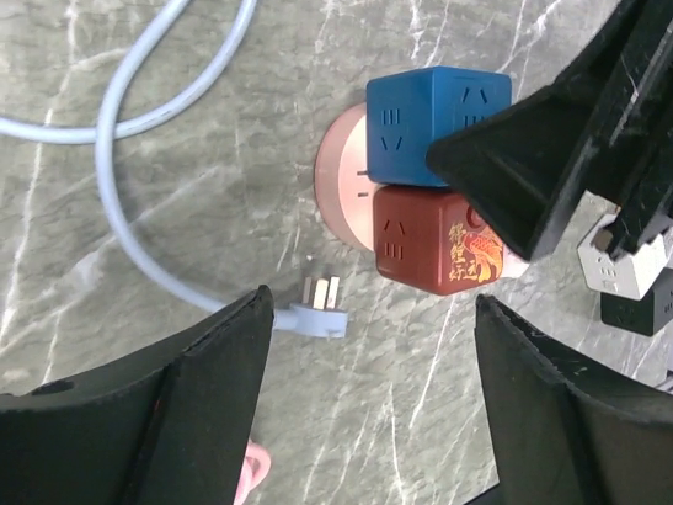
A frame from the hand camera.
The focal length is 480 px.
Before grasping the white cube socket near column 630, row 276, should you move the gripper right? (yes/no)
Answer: yes
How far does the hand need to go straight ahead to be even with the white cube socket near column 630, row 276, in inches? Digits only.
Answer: 7.7
